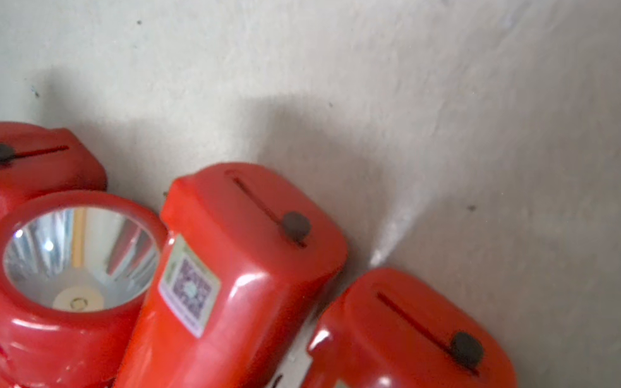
Operator: What's the z-distance of the point at (67, 264) from the camera in metres? A rough figure will do.
Robot: 0.12 m
Operator: What is the distance between the camera and the point at (593, 311) in metres? A rough figure will do.
Robot: 0.08 m
Operator: depth from camera for the point at (155, 15)
I need it in metres. A rough figure will do.
Robot: 0.12 m
Operator: So how far away from us is the point at (541, 57) in this picture in metres? A rough figure will do.
Robot: 0.07 m
Operator: Checking: how far is the point at (385, 3) from my camera right now in metres? A rough figure will do.
Robot: 0.08 m
Operator: Is the point at (386, 174) more remote from the camera than the point at (144, 174)?
Robot: no
Operator: If I drew a straight line from the point at (155, 15) to the point at (541, 57), how long would it be in metres? A rough figure will do.
Robot: 0.10 m
